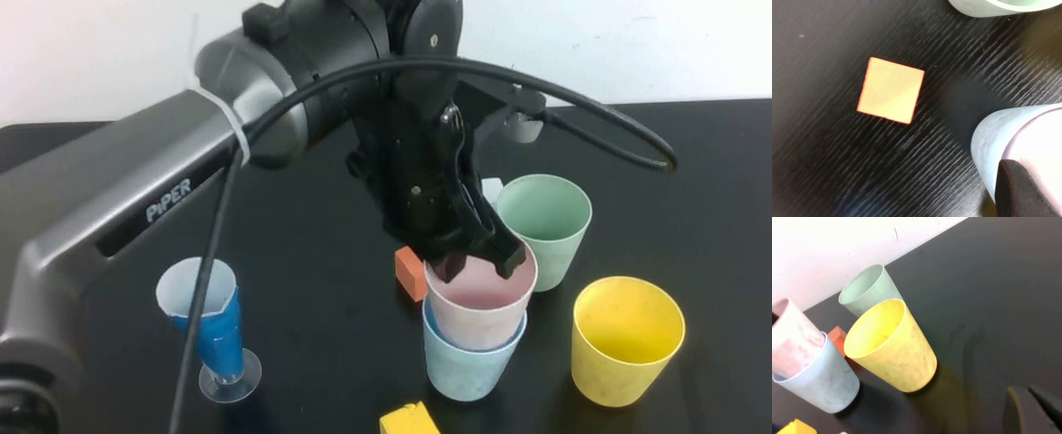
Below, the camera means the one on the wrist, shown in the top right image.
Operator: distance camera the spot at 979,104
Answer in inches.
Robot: About 9.4 inches.
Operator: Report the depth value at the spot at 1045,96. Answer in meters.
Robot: About 0.244 meters.
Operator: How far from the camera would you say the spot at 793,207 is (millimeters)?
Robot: About 239 millimeters.
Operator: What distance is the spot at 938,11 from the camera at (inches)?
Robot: About 9.1 inches.
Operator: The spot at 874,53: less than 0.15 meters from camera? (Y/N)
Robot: N.
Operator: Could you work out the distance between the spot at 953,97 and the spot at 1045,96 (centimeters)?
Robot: About 8.1 centimeters.
